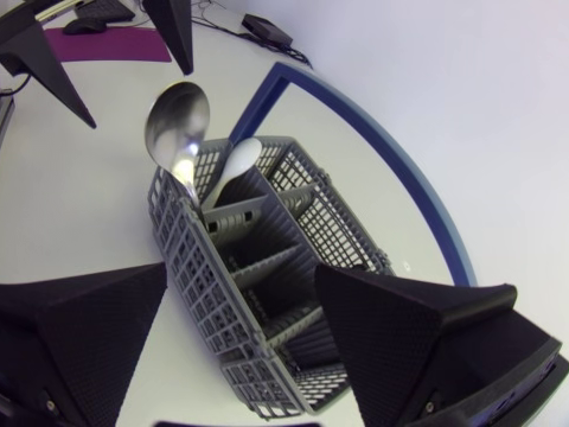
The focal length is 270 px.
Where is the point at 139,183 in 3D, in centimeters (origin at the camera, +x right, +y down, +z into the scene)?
(-17.7, -3.6, 29.5)

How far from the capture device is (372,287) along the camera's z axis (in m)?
0.069

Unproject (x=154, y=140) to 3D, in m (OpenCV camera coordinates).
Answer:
(-0.071, -0.040, 0.133)

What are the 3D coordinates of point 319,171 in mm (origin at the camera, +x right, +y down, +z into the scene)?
(36, -43, 273)

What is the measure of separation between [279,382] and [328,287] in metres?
0.099

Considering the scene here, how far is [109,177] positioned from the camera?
10.91 inches

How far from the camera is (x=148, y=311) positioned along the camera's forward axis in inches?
3.27

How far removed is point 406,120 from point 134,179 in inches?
27.77

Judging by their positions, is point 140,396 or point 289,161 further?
point 289,161

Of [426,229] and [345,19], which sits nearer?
[426,229]

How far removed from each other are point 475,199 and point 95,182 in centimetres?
78.3

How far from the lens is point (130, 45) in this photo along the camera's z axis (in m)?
0.475

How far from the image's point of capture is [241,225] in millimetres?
229

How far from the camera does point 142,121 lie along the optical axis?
35.7cm

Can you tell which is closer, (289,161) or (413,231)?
(289,161)

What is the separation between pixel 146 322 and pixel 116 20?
0.866 meters

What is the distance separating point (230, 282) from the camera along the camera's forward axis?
0.157m

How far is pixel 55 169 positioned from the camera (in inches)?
9.42

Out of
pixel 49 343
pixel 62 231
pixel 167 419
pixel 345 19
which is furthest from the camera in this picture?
pixel 345 19

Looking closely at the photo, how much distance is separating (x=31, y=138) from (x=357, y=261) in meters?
0.444

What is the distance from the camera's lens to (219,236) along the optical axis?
0.222 metres

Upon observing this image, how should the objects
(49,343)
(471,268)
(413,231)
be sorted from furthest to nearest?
(413,231)
(471,268)
(49,343)

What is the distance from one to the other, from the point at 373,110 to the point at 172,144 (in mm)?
766
